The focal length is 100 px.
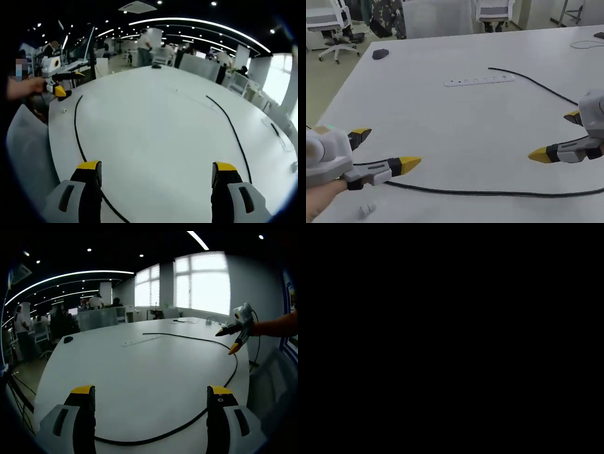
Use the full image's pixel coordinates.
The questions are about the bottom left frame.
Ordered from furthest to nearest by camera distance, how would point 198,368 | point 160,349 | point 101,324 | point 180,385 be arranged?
1. point 101,324
2. point 160,349
3. point 198,368
4. point 180,385

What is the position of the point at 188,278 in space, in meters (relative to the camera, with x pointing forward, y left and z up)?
(2.306, -1.128, 1.919)

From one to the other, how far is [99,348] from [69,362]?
192mm

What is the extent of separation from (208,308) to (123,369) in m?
2.634

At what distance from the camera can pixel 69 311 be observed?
2.315 metres

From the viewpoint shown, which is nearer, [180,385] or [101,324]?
[180,385]

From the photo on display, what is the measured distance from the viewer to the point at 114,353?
0.432 m

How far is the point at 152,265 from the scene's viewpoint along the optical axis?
3.152 metres

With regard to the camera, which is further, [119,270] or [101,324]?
[119,270]

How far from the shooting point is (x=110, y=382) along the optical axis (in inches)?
10.26

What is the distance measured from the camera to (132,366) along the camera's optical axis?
1.120ft

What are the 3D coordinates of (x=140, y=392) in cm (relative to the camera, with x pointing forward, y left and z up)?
(23.4, 2.8, -12.9)

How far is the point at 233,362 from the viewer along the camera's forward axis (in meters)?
0.334

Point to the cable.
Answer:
(186,425)

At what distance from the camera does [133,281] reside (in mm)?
4475

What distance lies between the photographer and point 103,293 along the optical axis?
5.077 m

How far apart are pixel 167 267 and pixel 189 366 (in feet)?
11.994

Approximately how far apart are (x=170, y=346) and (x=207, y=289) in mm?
2476
